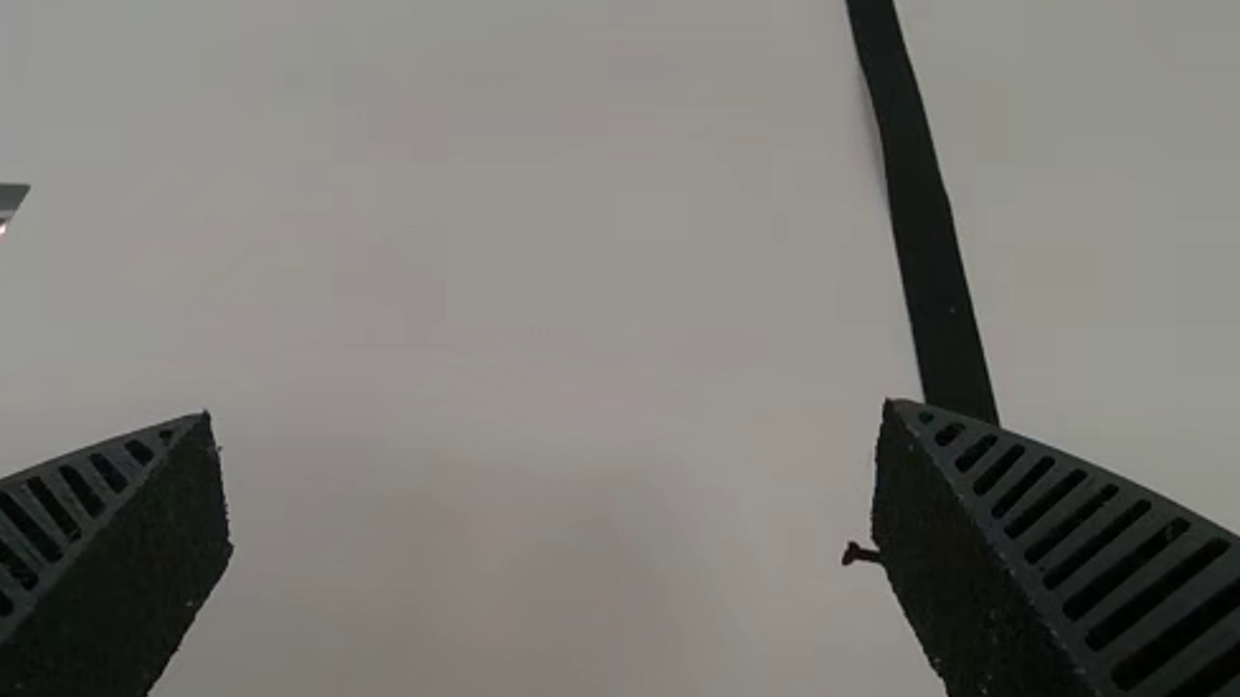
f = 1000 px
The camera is 27.0 centimeters above the tabletop.
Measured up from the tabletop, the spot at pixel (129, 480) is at 18.4 centimeters.
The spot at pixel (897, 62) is 0.0 centimeters above the tabletop.
